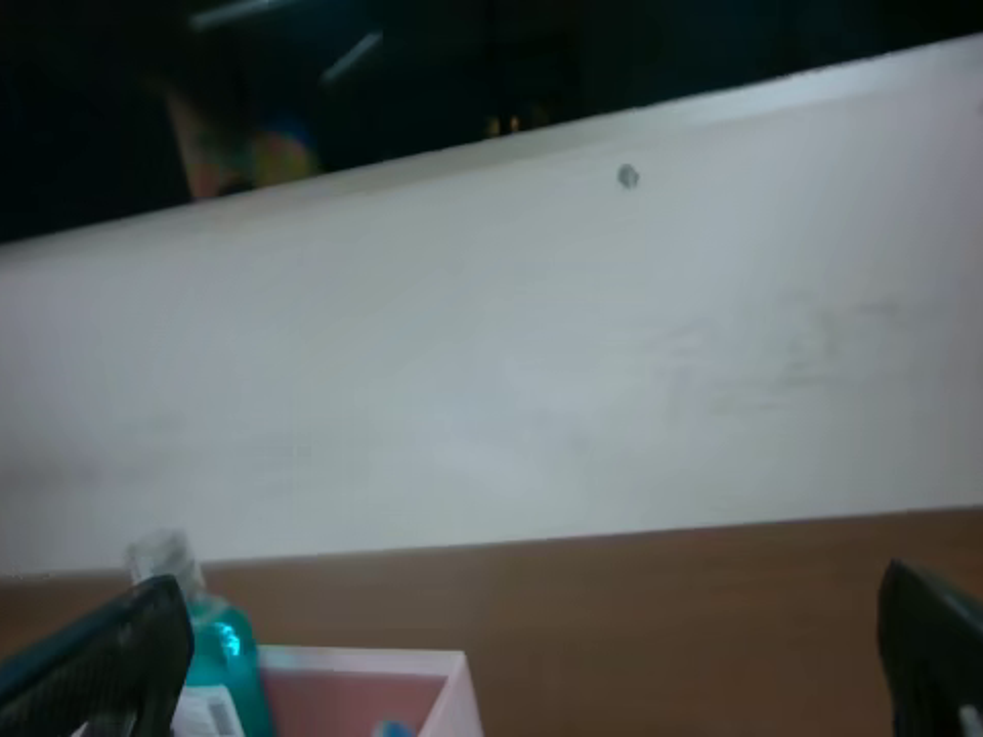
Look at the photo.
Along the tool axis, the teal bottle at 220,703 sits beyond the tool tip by 17 centimetres.
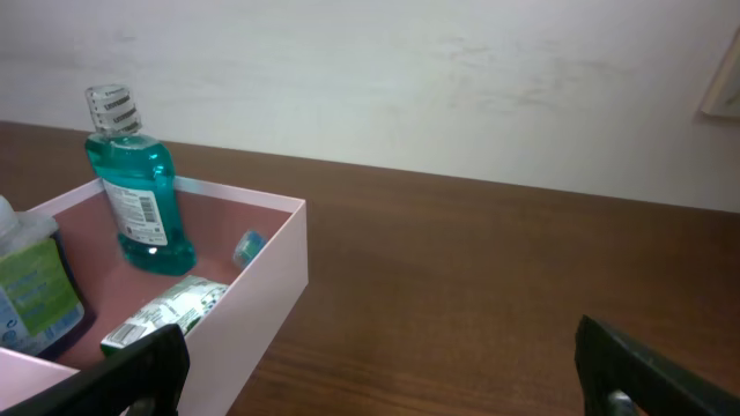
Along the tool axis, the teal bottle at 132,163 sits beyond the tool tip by 22 centimetres.
